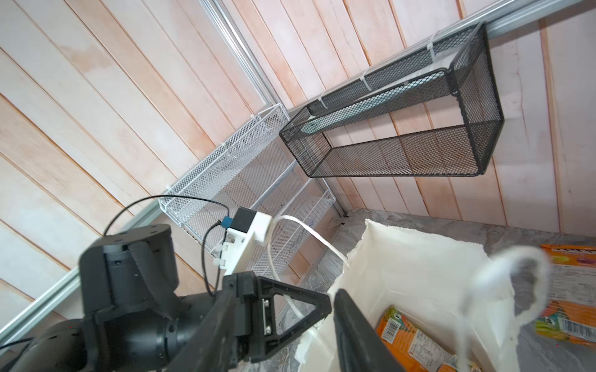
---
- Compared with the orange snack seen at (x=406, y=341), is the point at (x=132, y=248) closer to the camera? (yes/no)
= Yes.
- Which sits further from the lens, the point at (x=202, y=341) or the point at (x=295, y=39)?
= point at (x=295, y=39)
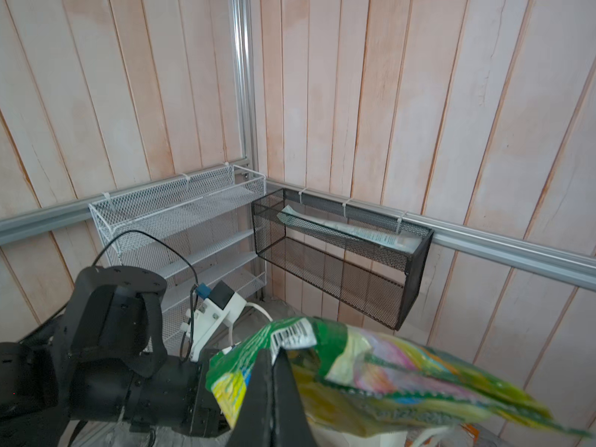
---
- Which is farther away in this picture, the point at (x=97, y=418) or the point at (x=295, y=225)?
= point at (x=295, y=225)
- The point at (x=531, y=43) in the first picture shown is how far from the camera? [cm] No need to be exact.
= 27
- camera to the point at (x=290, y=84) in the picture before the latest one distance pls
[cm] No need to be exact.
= 60
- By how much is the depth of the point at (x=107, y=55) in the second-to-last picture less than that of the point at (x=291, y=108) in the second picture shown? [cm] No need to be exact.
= 16
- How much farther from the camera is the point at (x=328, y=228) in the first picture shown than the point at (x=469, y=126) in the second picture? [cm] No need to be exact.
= 29
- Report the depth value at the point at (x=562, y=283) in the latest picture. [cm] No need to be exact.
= 42
